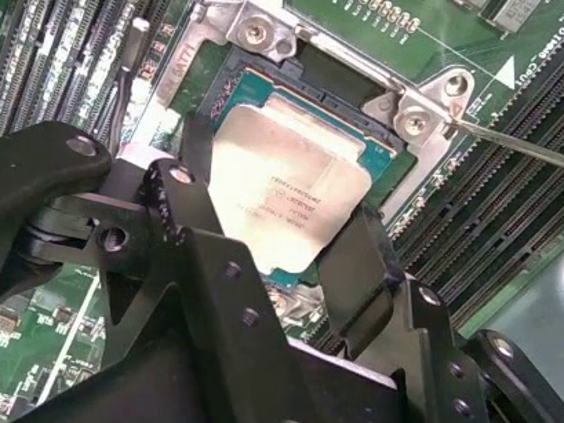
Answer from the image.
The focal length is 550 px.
depth at the cpu at (277, 197): 14 cm
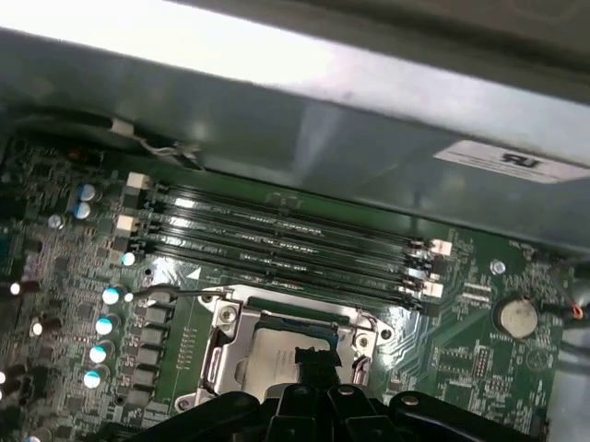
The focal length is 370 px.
depth at the coin battery at (513, 317): 19 cm
